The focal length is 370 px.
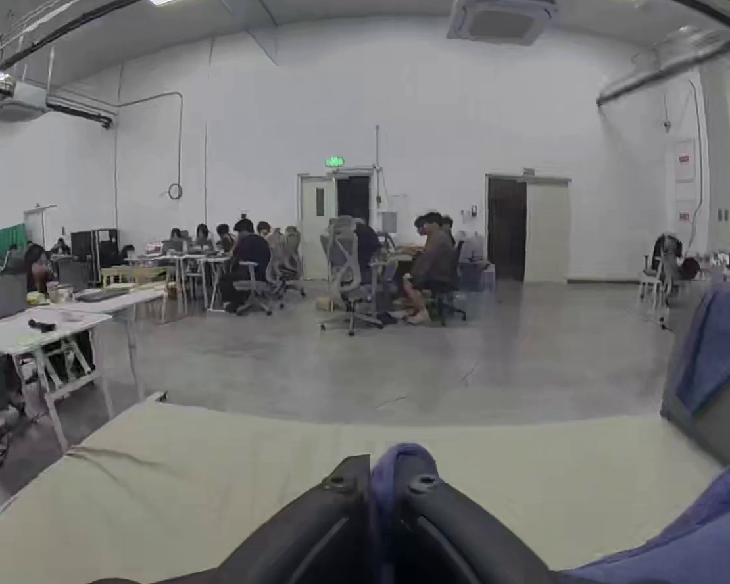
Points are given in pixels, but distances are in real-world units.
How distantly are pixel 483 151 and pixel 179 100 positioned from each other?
637.2 centimetres

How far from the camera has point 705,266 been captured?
3.827 metres

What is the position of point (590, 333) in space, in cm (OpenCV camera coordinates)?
(249.9, 46.3, 366.0)

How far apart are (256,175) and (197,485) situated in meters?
6.884

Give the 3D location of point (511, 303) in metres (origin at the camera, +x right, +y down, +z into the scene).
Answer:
(2.111, 0.165, 5.140)

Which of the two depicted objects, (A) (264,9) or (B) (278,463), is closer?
(B) (278,463)

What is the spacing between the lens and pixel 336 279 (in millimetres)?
3735

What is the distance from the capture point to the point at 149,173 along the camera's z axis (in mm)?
7082

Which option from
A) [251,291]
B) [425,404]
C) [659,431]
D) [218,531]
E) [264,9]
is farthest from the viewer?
[264,9]

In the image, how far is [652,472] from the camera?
757mm

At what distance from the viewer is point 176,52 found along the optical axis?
655.3cm

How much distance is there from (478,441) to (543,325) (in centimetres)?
350.1

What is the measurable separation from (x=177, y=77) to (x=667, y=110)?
1056.9cm

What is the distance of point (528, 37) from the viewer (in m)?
3.263

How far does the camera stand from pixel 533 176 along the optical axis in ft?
21.106

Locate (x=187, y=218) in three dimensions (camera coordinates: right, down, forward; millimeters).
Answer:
(-3700, -1542, 7181)

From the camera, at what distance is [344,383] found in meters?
2.662

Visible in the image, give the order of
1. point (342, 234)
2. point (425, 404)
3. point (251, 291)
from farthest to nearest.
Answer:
1. point (251, 291)
2. point (342, 234)
3. point (425, 404)

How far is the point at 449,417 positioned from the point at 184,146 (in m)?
7.486

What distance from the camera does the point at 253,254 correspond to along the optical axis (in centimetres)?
459.0

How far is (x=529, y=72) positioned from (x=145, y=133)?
26.733ft

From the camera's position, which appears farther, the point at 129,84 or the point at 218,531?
the point at 129,84

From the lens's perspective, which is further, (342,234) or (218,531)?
(342,234)
